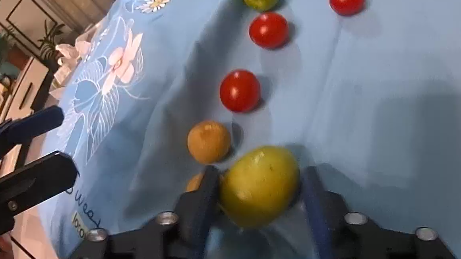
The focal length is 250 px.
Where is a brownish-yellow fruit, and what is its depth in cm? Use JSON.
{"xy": [258, 187], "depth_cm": 10.4}
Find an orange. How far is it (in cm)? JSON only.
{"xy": [208, 139], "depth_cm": 14.2}
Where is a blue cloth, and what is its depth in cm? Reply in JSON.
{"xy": [382, 97], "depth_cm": 13.6}
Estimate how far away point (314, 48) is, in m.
0.172
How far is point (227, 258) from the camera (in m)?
0.101
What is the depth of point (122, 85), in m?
0.238
